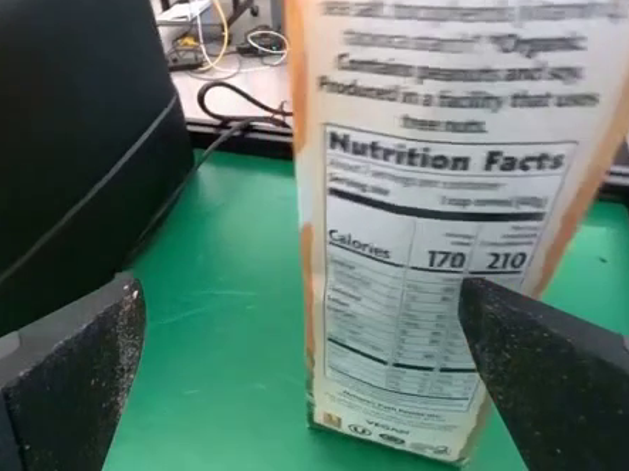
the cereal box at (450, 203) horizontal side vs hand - right
